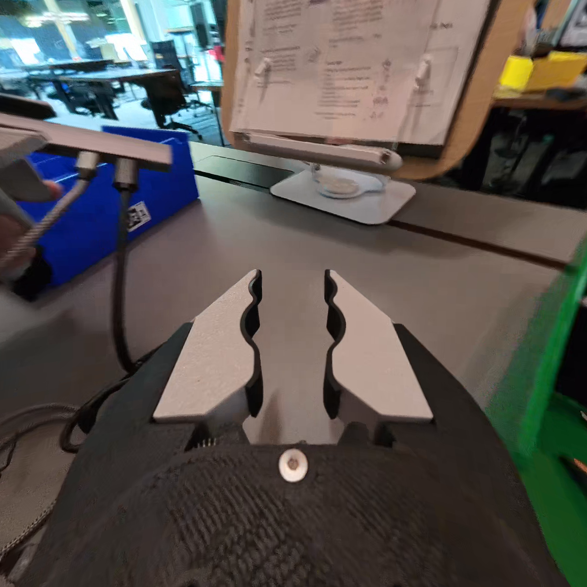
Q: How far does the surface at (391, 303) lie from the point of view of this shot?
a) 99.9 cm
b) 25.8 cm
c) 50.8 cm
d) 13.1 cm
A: b
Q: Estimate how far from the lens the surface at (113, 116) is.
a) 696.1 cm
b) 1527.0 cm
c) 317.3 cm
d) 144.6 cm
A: c
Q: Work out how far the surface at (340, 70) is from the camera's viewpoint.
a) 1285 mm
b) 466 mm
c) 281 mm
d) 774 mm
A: c
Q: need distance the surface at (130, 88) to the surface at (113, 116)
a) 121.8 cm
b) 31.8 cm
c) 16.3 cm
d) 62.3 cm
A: a
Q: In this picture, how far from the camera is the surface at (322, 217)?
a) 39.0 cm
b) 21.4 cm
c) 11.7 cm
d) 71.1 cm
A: a
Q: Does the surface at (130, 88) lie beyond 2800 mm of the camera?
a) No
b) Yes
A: b
